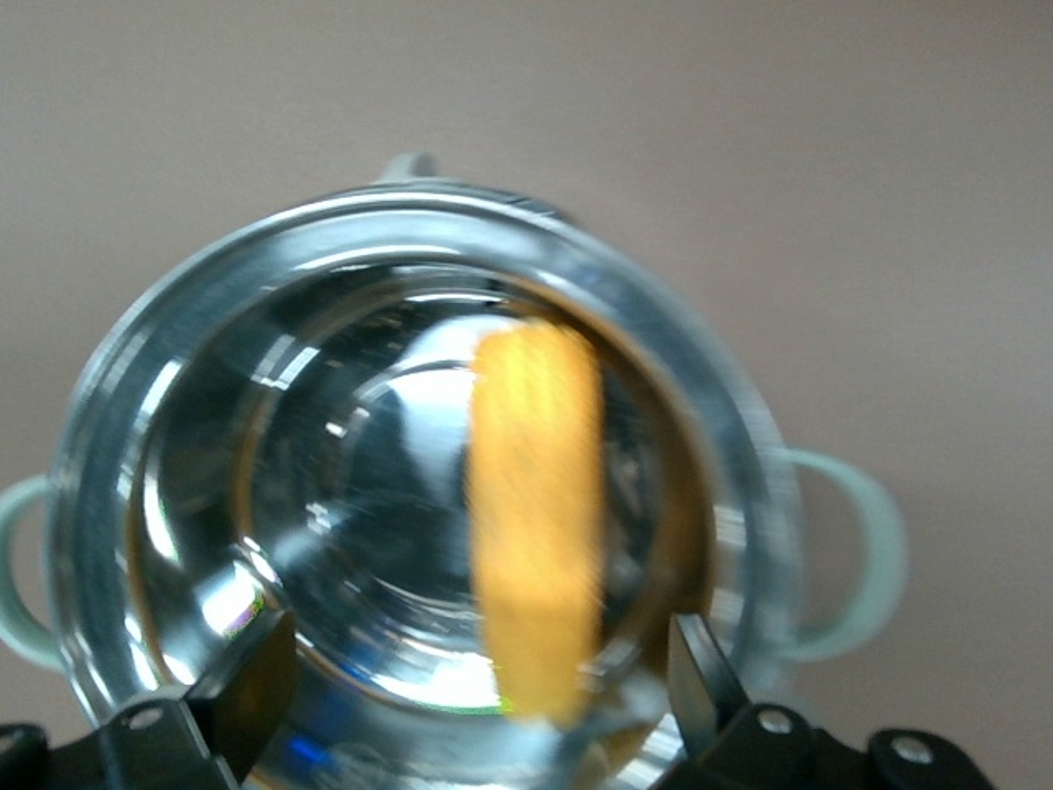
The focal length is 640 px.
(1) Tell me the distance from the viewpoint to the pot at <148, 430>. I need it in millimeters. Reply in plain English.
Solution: The pot at <148, 430> is at a depth of 208 mm.
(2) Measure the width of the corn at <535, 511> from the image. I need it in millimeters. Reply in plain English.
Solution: A gripper closing on the corn at <535, 511> needs an opening of about 45 mm.
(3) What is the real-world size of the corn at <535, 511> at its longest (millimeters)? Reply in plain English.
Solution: The true length of the corn at <535, 511>, not its pixel size, is 145 mm.
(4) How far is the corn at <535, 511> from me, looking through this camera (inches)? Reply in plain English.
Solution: In this image, the depth of the corn at <535, 511> is roughly 8.3 in.
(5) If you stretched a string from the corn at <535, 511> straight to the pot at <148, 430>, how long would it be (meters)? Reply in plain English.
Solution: The direct distance between the corn at <535, 511> and the pot at <148, 430> works out to 0.130 m.
